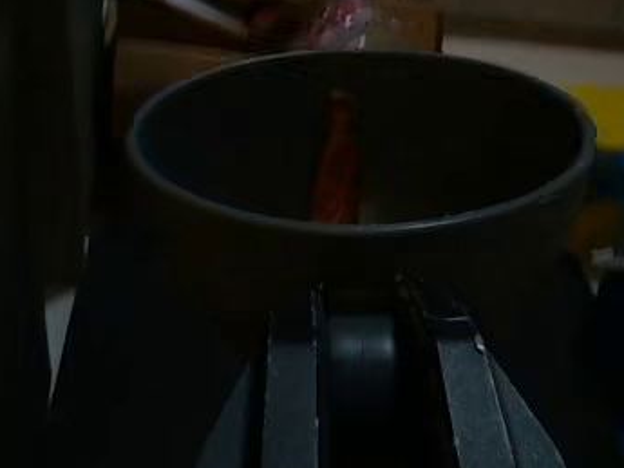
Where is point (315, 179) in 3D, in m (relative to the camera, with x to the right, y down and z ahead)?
(0.001, -0.014, 0.183)

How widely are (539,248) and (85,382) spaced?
3.047ft

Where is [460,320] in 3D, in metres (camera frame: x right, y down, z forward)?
(0.017, 0.010, 0.087)

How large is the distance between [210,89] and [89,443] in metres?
0.804

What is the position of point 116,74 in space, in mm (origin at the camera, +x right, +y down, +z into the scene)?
(-291, -237, 1091)

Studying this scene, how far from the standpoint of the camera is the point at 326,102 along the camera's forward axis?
0.193 m

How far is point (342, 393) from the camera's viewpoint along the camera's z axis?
3.61 inches

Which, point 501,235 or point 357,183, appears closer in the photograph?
point 501,235

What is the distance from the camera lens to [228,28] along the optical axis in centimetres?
112.5

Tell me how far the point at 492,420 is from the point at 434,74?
0.136 meters

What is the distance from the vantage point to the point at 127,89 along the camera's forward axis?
1.103 metres

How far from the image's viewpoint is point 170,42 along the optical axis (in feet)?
3.670

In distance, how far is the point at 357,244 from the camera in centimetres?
11.4

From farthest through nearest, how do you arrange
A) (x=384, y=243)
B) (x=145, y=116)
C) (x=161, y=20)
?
(x=161, y=20)
(x=145, y=116)
(x=384, y=243)

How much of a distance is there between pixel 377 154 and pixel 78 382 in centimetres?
86.3

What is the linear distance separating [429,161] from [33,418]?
0.752 metres

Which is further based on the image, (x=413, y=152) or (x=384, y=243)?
(x=413, y=152)

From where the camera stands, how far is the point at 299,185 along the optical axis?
0.201 metres

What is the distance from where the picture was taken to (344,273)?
0.116 m

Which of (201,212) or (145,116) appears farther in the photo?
(145,116)

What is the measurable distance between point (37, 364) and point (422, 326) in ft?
2.740

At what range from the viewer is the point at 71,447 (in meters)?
0.892

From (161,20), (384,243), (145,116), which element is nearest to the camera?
(384,243)
